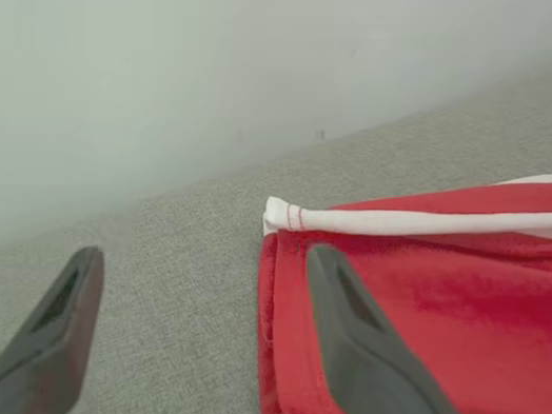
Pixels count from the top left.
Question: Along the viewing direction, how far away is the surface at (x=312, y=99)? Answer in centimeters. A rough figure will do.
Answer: 48

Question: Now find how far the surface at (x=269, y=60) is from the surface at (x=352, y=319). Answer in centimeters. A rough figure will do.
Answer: 38

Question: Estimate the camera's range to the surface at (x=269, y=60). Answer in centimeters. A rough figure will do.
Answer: 43

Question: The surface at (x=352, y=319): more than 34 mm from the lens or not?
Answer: yes

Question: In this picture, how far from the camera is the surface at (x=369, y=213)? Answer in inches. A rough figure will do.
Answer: 9

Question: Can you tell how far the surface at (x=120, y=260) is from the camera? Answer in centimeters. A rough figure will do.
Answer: 25

